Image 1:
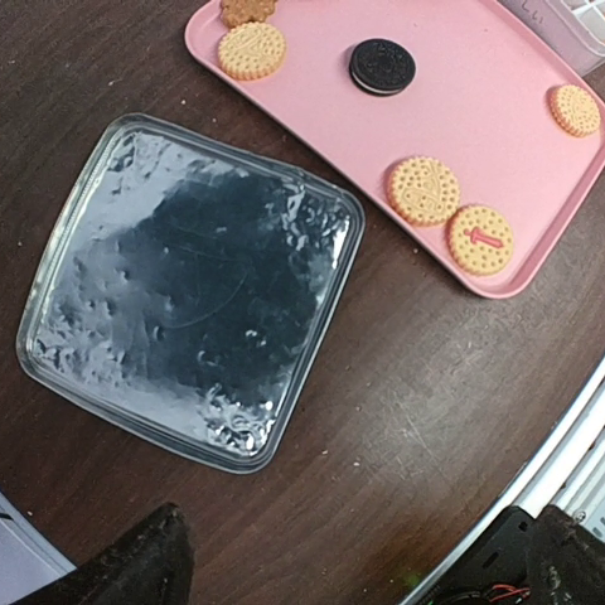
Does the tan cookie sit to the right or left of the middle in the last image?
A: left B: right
B: right
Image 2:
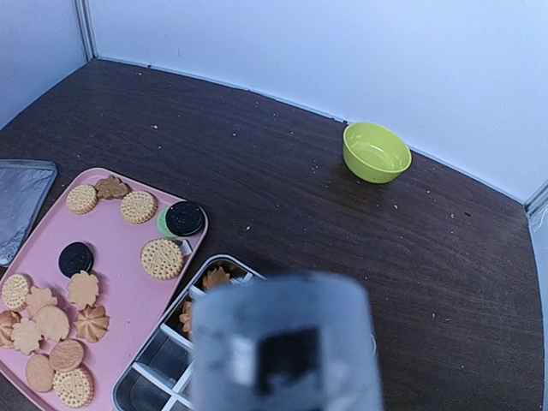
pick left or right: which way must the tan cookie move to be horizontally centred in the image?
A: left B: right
B: right
